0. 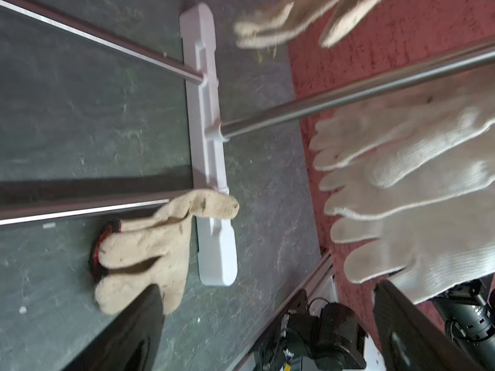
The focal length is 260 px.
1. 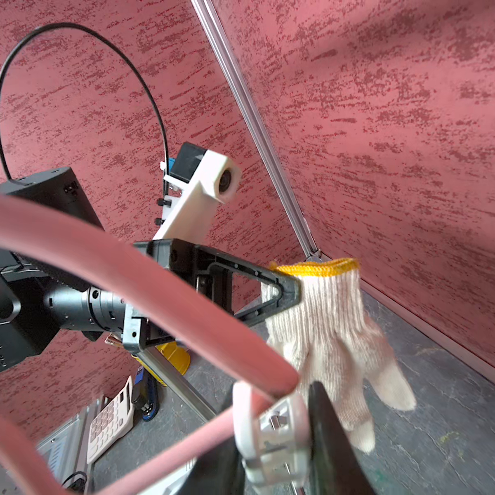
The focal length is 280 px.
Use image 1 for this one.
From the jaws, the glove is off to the right as seen in the photo.
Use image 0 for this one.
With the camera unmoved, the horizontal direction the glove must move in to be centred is right.
